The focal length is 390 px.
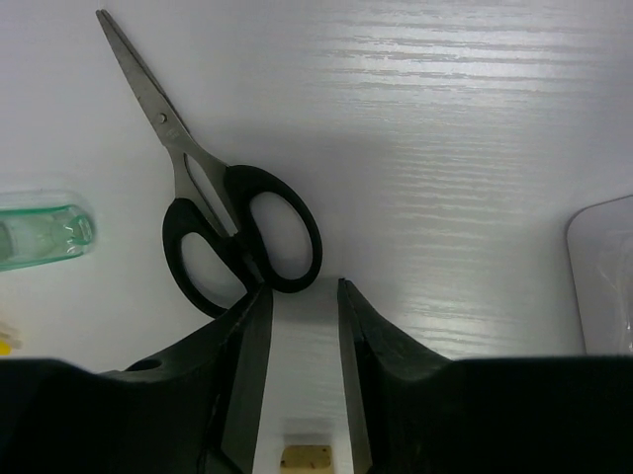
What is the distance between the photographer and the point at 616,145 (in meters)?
0.13

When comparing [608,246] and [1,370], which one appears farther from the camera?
[608,246]

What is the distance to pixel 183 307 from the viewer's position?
0.16 m

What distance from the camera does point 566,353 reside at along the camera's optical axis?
0.15 m

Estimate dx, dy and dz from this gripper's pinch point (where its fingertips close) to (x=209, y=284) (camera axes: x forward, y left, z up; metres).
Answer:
(0.008, 0.039, 0.001)

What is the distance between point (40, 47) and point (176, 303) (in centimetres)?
10.5

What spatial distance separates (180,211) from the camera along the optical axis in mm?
146

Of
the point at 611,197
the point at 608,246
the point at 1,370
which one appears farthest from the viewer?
the point at 611,197

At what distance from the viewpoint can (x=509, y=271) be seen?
146 mm

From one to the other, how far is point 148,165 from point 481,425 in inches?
5.67

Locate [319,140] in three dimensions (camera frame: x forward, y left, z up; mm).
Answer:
(138, -1, 35)

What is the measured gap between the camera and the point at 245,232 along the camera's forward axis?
0.15 metres

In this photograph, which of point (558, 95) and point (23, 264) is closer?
point (558, 95)

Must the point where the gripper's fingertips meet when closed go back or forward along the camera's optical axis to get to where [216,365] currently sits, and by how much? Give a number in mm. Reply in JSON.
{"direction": "back", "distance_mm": 74}

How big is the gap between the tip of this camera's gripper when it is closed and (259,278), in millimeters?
19

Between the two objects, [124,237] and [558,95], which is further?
[124,237]

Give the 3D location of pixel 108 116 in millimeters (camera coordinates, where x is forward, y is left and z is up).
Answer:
(142, 77, 45)

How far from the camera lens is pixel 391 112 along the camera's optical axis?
0.13 m

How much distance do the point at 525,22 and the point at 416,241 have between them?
7.9 cm

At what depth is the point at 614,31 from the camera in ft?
0.40

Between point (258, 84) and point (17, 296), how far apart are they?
13.7 centimetres

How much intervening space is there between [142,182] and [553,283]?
0.16 meters

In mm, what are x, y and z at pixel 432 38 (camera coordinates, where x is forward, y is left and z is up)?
(127, -37, 66)

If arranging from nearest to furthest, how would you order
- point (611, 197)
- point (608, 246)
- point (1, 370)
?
point (1, 370) → point (608, 246) → point (611, 197)

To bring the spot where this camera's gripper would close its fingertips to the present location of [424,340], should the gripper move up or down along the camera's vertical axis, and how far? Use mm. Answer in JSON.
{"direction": "down", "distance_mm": 21}

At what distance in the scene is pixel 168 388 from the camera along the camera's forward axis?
51 millimetres

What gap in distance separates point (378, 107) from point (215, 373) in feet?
0.33
